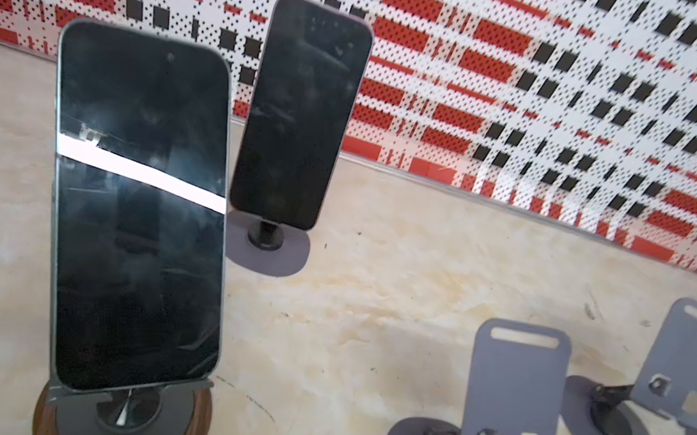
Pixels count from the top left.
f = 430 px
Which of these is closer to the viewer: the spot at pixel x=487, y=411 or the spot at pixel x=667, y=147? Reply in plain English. Pretty sure it's the spot at pixel x=487, y=411.
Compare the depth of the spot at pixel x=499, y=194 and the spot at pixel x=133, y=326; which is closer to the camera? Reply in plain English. The nearer one is the spot at pixel x=133, y=326.
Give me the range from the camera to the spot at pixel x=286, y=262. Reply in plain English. The depth is 37.5 cm.
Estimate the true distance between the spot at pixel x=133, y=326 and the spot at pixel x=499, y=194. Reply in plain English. They're about 57.2 cm apart.
